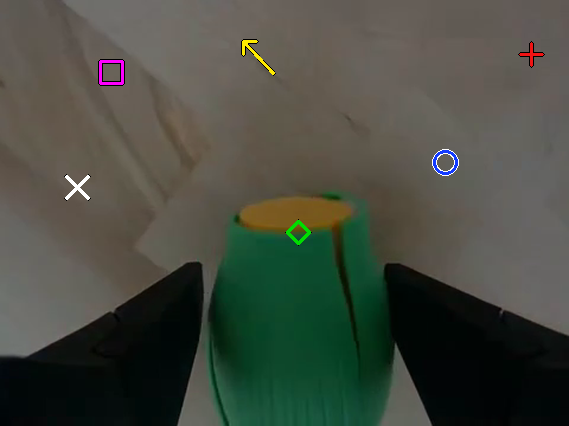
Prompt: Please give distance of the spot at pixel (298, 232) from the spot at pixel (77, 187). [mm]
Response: 76 millimetres

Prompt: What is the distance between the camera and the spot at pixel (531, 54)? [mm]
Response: 114 millimetres

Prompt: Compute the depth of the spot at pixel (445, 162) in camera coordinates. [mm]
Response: 120 millimetres

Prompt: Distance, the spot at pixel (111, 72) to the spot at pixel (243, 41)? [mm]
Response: 41 millimetres

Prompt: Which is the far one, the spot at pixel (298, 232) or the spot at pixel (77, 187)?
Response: the spot at pixel (77, 187)

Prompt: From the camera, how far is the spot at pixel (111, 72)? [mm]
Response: 113 millimetres

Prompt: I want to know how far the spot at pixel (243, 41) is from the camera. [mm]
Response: 112 millimetres

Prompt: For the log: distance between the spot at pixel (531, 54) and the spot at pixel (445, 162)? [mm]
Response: 38 millimetres

